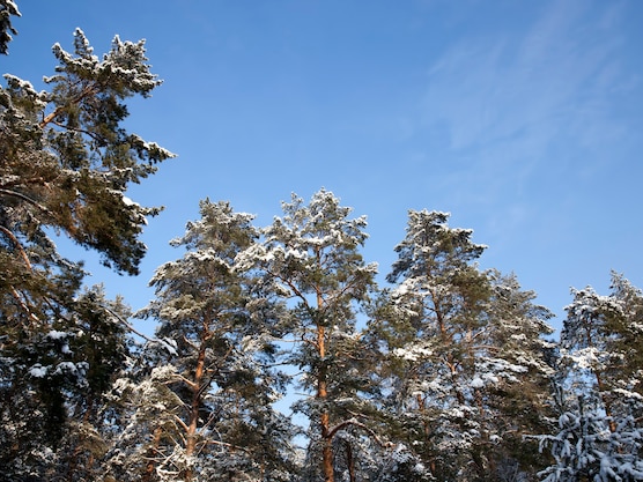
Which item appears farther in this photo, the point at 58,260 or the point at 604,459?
the point at 58,260

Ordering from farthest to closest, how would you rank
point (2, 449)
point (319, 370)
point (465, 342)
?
point (465, 342) → point (319, 370) → point (2, 449)

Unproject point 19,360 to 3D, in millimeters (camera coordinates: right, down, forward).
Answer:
(-5149, 2028, 7108)

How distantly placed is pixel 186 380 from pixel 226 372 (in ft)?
4.96

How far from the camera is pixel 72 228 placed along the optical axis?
8987 millimetres

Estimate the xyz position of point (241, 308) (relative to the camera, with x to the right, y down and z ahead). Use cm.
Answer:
(-328, 273, 1722)

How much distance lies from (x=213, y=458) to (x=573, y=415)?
12620 millimetres

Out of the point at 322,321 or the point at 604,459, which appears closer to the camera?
the point at 604,459

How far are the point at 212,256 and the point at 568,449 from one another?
531 inches

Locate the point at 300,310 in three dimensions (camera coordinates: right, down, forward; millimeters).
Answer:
(-817, 2628, 16078)

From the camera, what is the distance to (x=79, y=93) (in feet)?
37.7

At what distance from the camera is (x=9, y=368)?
22.8 ft

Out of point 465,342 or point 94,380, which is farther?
point 465,342

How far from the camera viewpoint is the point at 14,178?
8818mm

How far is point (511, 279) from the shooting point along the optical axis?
30565mm

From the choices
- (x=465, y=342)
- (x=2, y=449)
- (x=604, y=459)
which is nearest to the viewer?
(x=604, y=459)

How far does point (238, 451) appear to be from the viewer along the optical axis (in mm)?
15413

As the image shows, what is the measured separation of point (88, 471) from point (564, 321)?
2237cm

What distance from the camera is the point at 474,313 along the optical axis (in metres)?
18.2

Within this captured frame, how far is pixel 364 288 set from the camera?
16625 millimetres

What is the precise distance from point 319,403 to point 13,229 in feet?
36.1

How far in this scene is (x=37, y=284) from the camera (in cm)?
838

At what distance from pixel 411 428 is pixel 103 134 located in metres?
12.7
